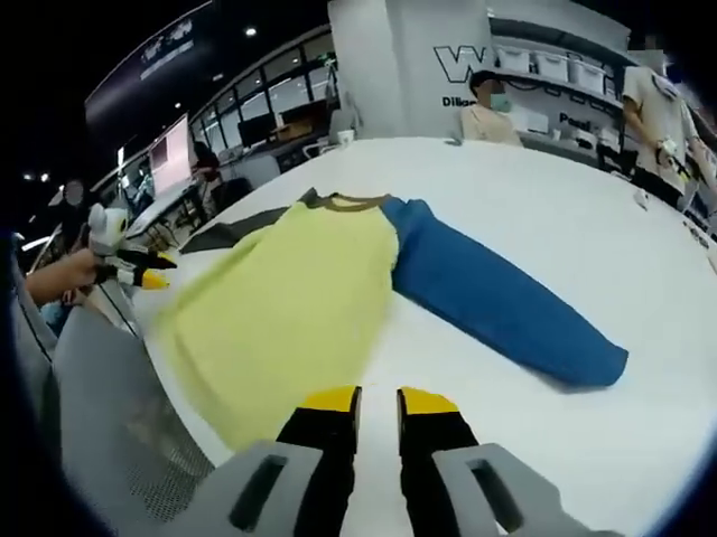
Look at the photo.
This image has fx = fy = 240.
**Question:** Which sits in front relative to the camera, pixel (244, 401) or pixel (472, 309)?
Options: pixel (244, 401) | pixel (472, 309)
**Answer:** pixel (244, 401)

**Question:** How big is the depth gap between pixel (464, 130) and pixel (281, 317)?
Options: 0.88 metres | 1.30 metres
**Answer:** 0.88 metres

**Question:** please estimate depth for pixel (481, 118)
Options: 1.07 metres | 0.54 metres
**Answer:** 1.07 metres

